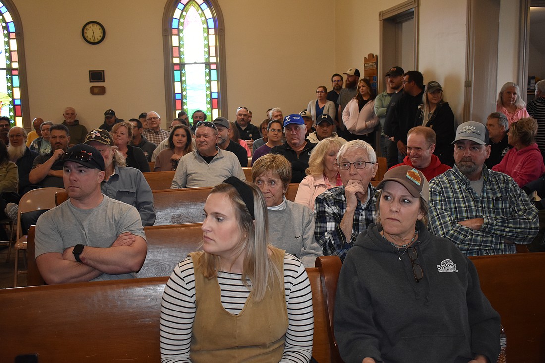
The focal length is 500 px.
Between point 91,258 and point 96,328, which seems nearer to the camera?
point 96,328

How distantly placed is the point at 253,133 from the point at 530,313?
774 cm

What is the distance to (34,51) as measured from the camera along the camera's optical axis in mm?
10555

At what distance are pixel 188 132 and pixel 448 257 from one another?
424 centimetres

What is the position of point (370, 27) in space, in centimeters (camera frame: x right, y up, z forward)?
(173, 270, 886)

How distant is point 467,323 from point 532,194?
9.97 ft

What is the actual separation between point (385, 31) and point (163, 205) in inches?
227

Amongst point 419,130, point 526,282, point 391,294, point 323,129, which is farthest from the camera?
point 323,129

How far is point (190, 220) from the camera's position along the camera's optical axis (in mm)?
4027

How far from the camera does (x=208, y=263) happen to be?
1.78 metres

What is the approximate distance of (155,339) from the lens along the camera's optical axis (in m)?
1.94

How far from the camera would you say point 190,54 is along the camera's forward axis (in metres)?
11.2

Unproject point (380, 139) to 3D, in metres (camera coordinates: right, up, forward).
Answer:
(1.80, 0.69, 8.38)

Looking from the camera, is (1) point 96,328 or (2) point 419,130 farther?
(2) point 419,130

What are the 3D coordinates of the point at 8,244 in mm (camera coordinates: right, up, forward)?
(-3282, -781, 6270)

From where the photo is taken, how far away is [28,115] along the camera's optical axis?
35.0ft

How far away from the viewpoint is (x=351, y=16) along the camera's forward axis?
32.9 ft

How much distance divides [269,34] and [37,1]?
4840mm

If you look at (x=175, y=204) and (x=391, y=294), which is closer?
(x=391, y=294)

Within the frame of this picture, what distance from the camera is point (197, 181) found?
473 centimetres

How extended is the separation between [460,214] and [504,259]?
2.26 feet

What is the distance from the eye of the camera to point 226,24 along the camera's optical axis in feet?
35.9

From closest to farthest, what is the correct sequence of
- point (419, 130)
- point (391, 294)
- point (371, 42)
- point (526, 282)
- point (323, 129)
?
point (391, 294)
point (526, 282)
point (419, 130)
point (323, 129)
point (371, 42)
